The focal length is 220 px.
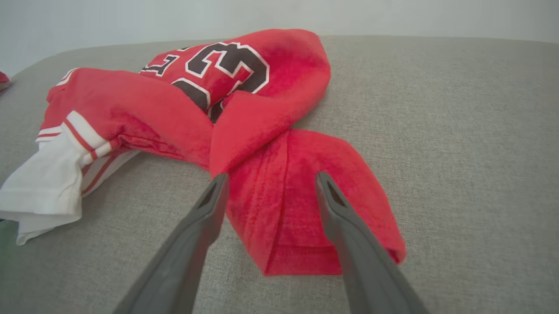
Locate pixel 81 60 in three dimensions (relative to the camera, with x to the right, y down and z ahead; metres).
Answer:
(-0.351, -0.198, 0.357)

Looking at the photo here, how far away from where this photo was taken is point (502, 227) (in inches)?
5.07

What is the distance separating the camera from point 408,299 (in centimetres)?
5.3

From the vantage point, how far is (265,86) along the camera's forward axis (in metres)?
0.195

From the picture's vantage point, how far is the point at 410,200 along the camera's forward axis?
145mm

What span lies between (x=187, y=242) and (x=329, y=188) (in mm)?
62

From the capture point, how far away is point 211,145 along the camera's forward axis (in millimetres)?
143

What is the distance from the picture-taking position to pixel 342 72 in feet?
0.794

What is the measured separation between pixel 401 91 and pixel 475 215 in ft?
0.436

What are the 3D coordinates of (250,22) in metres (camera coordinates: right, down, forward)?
(-0.068, -0.345, 0.481)

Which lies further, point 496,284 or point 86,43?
point 86,43

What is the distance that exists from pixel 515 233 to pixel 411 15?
46.8 centimetres

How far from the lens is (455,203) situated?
0.460ft

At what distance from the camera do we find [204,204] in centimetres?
8.9

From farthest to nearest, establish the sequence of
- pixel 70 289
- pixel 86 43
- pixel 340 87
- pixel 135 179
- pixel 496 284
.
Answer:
1. pixel 86 43
2. pixel 340 87
3. pixel 135 179
4. pixel 70 289
5. pixel 496 284

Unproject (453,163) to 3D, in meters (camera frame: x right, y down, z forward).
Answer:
(0.130, -0.007, 0.157)

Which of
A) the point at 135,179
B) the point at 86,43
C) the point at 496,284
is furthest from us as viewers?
the point at 86,43

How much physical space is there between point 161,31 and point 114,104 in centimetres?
51.4

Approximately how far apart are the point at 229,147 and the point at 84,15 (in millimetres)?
740

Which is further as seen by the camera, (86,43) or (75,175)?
(86,43)

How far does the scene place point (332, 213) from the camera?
8.4 cm

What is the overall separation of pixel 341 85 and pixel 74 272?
0.917 ft

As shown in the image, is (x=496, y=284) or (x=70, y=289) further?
(x=70, y=289)
